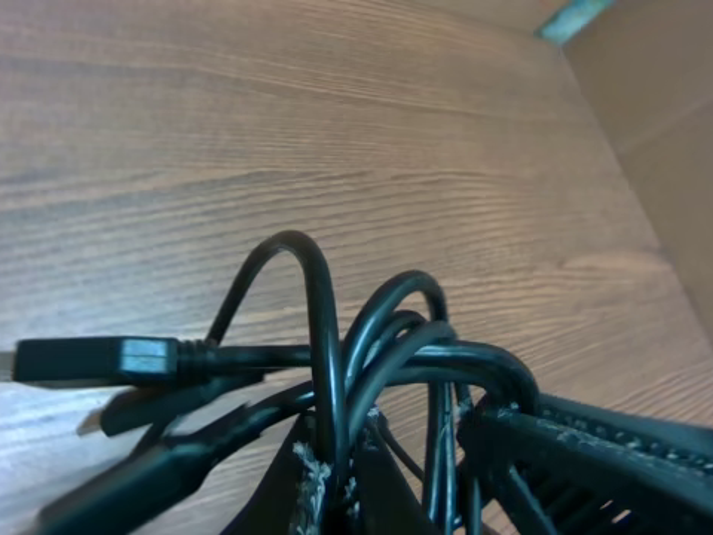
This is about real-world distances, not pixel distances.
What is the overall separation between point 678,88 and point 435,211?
453mm

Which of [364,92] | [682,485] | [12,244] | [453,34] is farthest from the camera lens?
[453,34]

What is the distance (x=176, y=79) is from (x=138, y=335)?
21.6 centimetres

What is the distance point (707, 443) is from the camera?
0.390 ft

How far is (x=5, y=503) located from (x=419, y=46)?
587 mm

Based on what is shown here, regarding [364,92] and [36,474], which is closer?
[36,474]

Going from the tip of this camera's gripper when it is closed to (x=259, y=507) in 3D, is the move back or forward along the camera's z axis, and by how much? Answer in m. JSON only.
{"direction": "back", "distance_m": 0.035}

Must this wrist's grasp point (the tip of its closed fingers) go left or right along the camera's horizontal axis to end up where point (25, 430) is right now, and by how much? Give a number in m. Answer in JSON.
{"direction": "left", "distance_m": 0.178}

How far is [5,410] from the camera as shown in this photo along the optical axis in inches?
10.07

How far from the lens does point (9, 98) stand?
12.59 inches

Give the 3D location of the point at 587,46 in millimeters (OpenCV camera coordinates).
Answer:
(369, -352, 774)

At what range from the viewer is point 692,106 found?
26.14 inches

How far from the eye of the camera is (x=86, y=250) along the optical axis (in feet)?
1.012

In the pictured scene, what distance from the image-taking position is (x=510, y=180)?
0.582 m

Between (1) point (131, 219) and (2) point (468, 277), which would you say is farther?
(2) point (468, 277)

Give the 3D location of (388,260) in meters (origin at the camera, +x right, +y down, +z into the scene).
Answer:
(0.028, -0.006, 0.437)

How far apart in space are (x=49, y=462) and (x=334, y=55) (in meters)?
0.439

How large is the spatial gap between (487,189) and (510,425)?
1.517 feet

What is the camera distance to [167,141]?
0.368 metres

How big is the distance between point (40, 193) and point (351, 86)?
0.312m

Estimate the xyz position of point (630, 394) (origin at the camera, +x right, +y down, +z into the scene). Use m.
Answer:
(0.307, 0.142, 0.544)

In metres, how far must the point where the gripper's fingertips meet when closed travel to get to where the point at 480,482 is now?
0.057

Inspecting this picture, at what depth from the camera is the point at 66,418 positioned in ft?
0.883

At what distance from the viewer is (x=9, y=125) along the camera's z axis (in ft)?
1.027

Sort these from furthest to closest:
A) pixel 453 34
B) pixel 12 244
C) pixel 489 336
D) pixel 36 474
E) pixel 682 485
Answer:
pixel 453 34 > pixel 489 336 > pixel 12 244 > pixel 36 474 > pixel 682 485

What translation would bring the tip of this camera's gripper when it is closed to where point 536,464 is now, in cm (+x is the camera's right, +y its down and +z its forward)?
(4.9, 1.6, 2.7)
